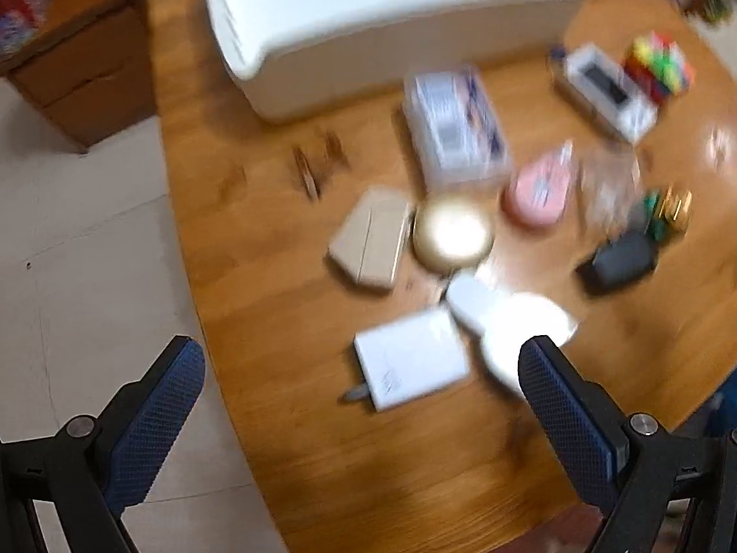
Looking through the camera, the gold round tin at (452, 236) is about 26.8 cm away.
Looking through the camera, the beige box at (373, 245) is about 26.6 cm away.
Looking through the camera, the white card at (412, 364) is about 23.7 cm away.
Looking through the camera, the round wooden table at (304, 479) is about 22.8 cm away.
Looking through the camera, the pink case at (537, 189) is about 28.6 cm away.
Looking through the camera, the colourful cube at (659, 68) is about 28.3 cm away.
